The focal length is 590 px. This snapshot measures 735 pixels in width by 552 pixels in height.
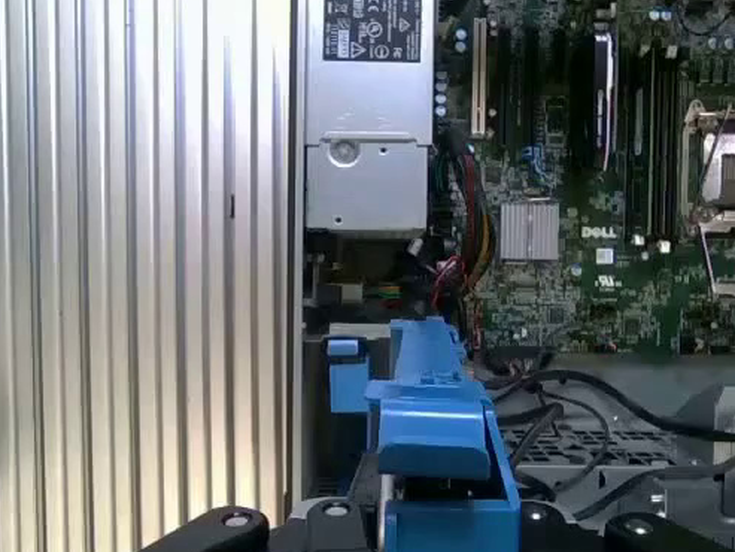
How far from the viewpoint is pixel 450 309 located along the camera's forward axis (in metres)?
0.404

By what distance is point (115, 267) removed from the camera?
47.2 centimetres

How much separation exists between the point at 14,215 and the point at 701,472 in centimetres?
52.4

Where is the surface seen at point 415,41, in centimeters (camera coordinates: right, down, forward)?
(2.5, -12.0, 30.6)

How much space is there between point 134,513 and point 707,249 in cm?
49.6

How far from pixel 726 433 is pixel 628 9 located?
0.308 m

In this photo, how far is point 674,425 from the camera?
0.403 meters

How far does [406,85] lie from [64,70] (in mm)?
315

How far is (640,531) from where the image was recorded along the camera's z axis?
98 millimetres

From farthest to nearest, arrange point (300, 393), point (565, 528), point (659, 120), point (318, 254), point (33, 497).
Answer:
point (33, 497) → point (659, 120) → point (318, 254) → point (300, 393) → point (565, 528)

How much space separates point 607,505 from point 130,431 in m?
0.358

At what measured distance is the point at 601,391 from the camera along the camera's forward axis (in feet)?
1.510

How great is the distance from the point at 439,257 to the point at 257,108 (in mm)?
188

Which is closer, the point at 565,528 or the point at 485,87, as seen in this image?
the point at 565,528

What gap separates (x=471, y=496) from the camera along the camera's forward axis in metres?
0.105

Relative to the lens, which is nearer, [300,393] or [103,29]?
[300,393]

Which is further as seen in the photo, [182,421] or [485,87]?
[182,421]

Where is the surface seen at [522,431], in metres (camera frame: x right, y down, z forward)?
(0.118, 0.118, 0.442)

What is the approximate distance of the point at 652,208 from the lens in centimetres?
43.3

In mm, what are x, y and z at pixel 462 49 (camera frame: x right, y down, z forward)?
(71, -167, 440)

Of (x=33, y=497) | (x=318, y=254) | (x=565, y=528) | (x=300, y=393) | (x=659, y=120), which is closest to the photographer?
(x=565, y=528)

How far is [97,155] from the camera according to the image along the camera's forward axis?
47.2 cm

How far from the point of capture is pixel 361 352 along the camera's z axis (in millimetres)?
317
